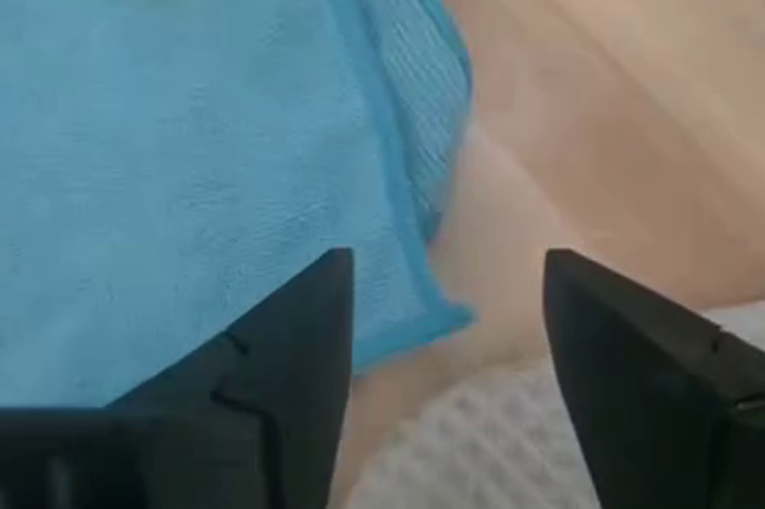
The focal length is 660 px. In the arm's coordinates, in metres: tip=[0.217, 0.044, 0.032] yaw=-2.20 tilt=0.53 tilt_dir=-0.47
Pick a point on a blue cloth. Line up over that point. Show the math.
Blue cloth: at (147, 66)
Where the gripper would land: (450, 270)
Gap right in the picture ≈ -0.080 m
Gap up in the picture ≈ 0.053 m
Picture right, in the arm's axes = (cos(yaw), sin(yaw)) = (cos(-2.20), sin(-2.20)) = (-0.589, -0.808)
Picture up, in the arm's axes = (-sin(yaw), cos(yaw)) = (0.808, -0.589)
Move = gap right · picture right + gap up · picture up = -0.080 · (-0.589, -0.808) + 0.053 · (0.808, -0.589) = (0.090, 0.033) m
Goal = tip + move = (0.217, 0.044) + (0.090, 0.033) = (0.307, 0.077) m
Distance to move = √(0.090² + 0.033²) = 0.096 m
Lined up before the move (within 0.02 m)? 0.096 ≥ 0.02, so no
